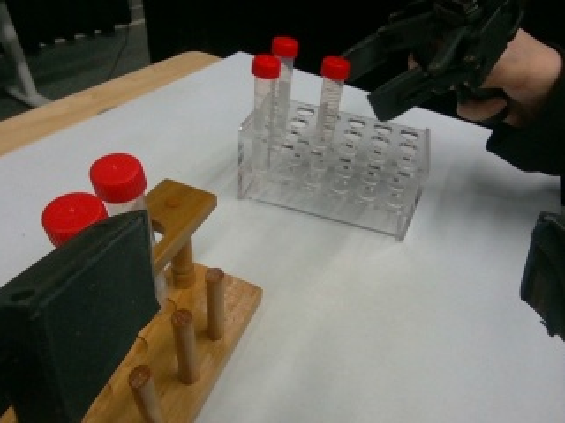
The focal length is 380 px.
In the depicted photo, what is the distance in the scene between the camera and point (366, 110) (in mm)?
522

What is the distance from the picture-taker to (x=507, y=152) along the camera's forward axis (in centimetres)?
35.1

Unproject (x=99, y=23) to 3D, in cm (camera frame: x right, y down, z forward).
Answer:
(-105.9, -109.3, 227.1)

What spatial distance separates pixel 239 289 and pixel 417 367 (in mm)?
128

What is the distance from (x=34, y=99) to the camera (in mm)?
1601

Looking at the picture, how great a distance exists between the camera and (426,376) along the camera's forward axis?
0.789ft

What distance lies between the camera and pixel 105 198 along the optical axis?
6.36 inches

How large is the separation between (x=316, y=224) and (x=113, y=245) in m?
0.276

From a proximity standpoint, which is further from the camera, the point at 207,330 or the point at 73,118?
the point at 73,118

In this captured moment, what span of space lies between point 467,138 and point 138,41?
229.7 cm

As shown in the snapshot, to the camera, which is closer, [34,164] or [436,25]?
[436,25]

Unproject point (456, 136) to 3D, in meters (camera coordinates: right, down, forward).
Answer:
(0.228, -0.098, 0.490)

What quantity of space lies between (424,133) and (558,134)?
110 mm

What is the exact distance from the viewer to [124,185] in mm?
159

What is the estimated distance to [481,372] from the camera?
0.801ft

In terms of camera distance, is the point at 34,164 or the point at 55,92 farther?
the point at 55,92

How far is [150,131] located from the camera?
433 millimetres

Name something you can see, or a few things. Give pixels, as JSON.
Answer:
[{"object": "wooden rack", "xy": [193, 318]}]
